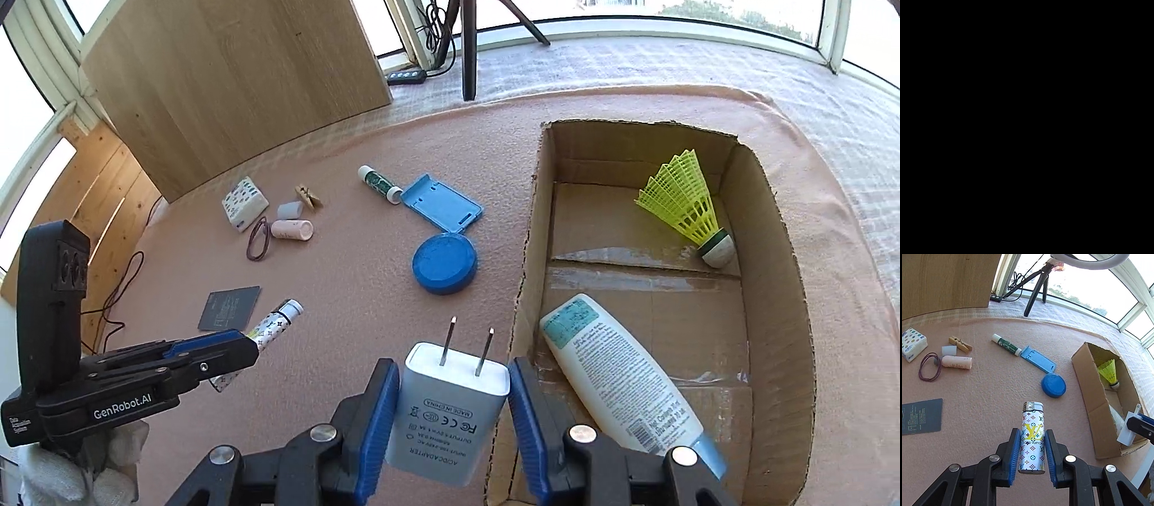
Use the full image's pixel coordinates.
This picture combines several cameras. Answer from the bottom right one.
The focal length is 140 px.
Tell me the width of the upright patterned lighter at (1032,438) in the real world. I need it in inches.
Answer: 0.8 inches.
